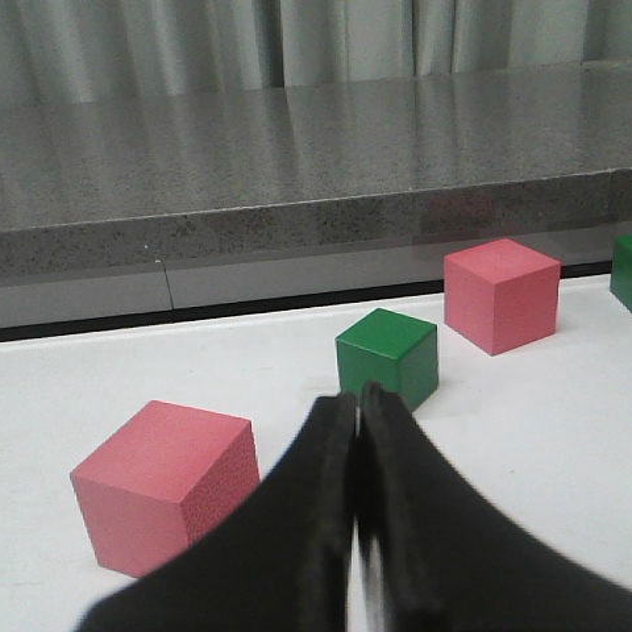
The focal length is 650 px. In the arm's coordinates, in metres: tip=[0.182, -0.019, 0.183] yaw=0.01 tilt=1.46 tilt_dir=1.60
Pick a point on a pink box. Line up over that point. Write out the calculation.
Pink box: at (178, 466)
Going straight down, the gripper lands: below the image
Offset right in the image ≈ -0.091 m
Offset up in the image ≈ 0.142 m
Image right, in the arm's axes = (cos(yaw), sin(yaw)) = (cos(0.01), sin(0.01)) = (1.000, 0.010)
Image up, in the arm's axes = (-sin(yaw), cos(yaw)) = (-0.010, 1.000)
Move = offset right * image right + offset up * image up = -0.091 * (1.000, 0.010) + 0.142 * (-0.010, 1.000) = (-0.092, 0.141) m
New position = tip + move = (0.182, -0.019) + (-0.092, 0.141) = (0.090, 0.122) m
Distance to move = sqrt((-0.092)^2 + 0.141^2) = 0.168 m
Already lined up (within 0.02 m)? 0.168 >= 0.02, so no
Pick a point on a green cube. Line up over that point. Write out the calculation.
Green cube: at (389, 348)
Going straight down, the gripper lands: below the image
Offset right in the image ≈ 0.011 m
Offset up in the image ≈ 0.250 m
Image right, in the arm's axes = (cos(yaw), sin(yaw)) = (cos(0.01), sin(0.01)) = (1.000, 0.010)
Image up, in the arm's axes = (-sin(yaw), cos(yaw)) = (-0.010, 1.000)
Move = offset right * image right + offset up * image up = 0.011 * (1.000, 0.010) + 0.250 * (-0.010, 1.000) = (0.008, 0.250) m
New position = tip + move = (0.182, -0.019) + (0.008, 0.250) = (0.190, 0.231) m
Distance to move = sqrt(0.008^2 + 0.250^2) = 0.250 m
Already lined up (within 0.02 m)? 0.250 >= 0.02, so no
